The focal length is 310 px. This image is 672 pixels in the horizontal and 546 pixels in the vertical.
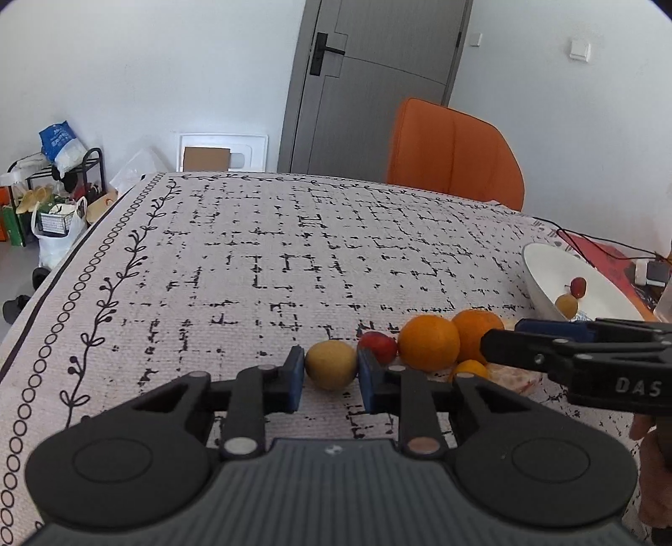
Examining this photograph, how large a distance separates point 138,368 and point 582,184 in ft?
4.01

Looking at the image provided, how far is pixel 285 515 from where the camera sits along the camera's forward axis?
0.04 metres

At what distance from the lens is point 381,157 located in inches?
64.57

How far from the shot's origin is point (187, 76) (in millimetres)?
1163

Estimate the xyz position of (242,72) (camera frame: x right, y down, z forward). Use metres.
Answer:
(-0.441, -1.007, 1.227)

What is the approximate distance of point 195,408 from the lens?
0.07 metres

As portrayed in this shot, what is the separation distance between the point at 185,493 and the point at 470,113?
1.74 m

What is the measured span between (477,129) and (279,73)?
40.55 inches

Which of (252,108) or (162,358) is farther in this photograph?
(252,108)

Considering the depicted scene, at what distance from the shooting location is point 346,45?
1.23 metres

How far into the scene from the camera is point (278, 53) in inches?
47.40

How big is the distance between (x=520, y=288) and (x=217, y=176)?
0.40m

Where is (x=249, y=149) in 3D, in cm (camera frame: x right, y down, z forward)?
(-42.6, -66.7, 146.1)

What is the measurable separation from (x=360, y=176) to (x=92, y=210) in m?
1.45

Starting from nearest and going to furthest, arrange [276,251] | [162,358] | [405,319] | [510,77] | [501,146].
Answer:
[162,358] < [405,319] < [276,251] < [501,146] < [510,77]

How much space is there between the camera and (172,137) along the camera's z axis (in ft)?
4.36

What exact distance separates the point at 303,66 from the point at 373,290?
4.855ft

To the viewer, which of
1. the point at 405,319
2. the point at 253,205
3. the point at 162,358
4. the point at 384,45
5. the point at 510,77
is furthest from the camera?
the point at 384,45

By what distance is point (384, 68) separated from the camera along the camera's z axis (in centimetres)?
133.7

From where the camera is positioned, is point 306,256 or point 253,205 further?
point 253,205

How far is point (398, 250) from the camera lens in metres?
0.29

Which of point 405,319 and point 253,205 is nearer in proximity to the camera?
point 405,319

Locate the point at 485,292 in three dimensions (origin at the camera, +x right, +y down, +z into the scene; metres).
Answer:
(0.144, 0.011, 0.271)
